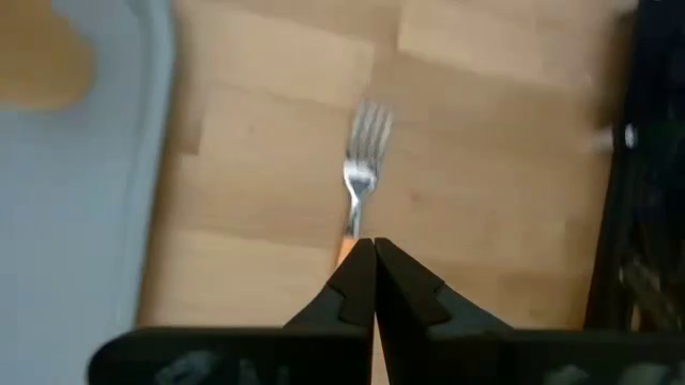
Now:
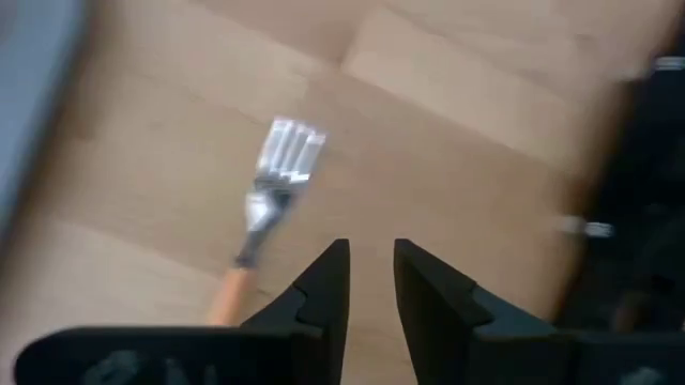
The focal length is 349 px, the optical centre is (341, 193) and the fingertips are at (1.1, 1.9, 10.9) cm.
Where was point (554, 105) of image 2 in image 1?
[565, 39]
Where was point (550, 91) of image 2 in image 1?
[560, 30]
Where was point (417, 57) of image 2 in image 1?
[453, 23]
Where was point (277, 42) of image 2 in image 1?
[338, 35]
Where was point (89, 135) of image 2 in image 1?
[193, 150]
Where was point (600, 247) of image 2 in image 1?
[630, 152]
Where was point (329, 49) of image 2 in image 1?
[382, 33]
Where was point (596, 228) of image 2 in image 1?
[629, 131]
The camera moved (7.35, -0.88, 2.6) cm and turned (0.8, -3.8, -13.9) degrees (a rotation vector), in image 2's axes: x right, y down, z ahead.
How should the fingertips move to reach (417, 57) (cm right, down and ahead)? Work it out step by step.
Same point in image 1: (453, 23)
Lens distortion: small
Corrected for the turn = (453, 23) rotated by (-0.8, 3.8, 13.9) degrees = (516, 60)
Shift in x = 516 − 417 = 99 px
Pixels from centre = 516 − 341 = 175 px
Depth = (focal length × move right − pixels from centre × move ahead) / shift = (349 × 7.35 − 175 × 2.6) / 99 = (2565.15 − 455) / 99 = 2110.15 / 99 = 21.3 cm
Right of the camera = (x − centre x) × depth / focal length = (417 − 341) × 21.3 / 349 = 4.6 cm
Down from the camera = (y − centre y) × depth / focal length = (57 − 193) × 21.3 / 349 = -8.3 cm
From the fingertips = (right, down, depth) − fingertips = (4.6, -8.3, 21.3) − (1.1, 1.9, 10.9) = (3.5, -10.2, 10.4) cm
Between the fingers? no
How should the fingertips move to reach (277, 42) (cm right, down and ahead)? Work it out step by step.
Same point in image 1: (338, 35)
Lens distortion: small
Corrected for the turn = (338, 35) rotated by (-0.8, 3.8, 13.9) degrees = (398, 47)
Shift in x = 398 − 277 = 121 px
Pixels from centre = 398 − 341 = 57 px
Depth = (focal length × move right − pixels from centre × move ahead) / shift = (349 × 7.35 − 57 × 2.6) / 121 = (2565.15 − 148.2) / 121 = 2416.95 / 121 = 20.0 cm
Right of the camera ≈ -3.7 cm
Down from the camera ≈ -8.8 cm
From the fingertips = (right, down, depth) − fingertips = (-3.7, -8.8, 20.0) − (1.1, 1.9, 10.9) = (-4.8, -10.7, 9.1) cm
Between the fingers? no
